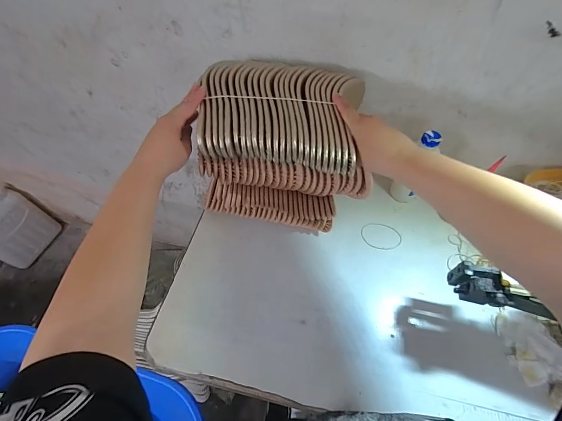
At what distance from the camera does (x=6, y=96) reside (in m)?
0.772

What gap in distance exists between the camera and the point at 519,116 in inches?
21.28

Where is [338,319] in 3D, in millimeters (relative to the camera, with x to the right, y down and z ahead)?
(102, 194, 512)

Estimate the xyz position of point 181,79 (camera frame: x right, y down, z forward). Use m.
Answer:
(-0.216, -0.286, 0.624)

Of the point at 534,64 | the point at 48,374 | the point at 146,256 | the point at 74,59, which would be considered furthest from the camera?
the point at 74,59

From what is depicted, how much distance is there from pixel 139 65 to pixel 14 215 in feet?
3.724

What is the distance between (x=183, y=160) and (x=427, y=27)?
43.1cm

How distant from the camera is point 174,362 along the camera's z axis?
48.5cm

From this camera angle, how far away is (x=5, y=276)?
56.47 inches

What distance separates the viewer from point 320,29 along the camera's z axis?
0.480 meters

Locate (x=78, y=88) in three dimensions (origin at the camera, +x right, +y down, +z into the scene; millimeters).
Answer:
(-493, -298, 702)

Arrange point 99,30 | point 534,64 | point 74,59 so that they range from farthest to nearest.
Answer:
point 74,59, point 99,30, point 534,64

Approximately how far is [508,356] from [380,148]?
16.41 inches

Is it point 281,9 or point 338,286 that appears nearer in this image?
point 281,9

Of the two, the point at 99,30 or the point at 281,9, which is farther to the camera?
the point at 99,30

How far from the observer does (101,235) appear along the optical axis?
335 mm

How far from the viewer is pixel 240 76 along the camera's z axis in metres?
0.471

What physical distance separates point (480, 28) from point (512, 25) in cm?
4.2

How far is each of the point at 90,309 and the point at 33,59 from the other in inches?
26.69

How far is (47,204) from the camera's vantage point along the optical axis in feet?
4.196

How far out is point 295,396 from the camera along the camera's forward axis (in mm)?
461

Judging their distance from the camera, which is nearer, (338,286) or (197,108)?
(197,108)

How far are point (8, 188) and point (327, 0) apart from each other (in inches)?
58.32
